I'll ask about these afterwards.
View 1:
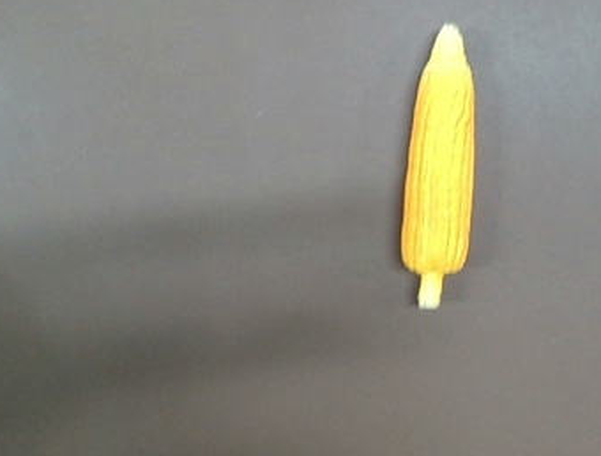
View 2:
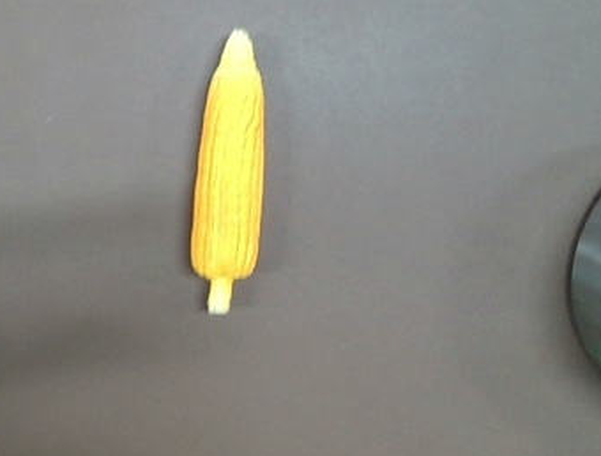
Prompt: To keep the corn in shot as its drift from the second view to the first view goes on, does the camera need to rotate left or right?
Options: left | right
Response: right

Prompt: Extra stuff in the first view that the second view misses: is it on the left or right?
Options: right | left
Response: left

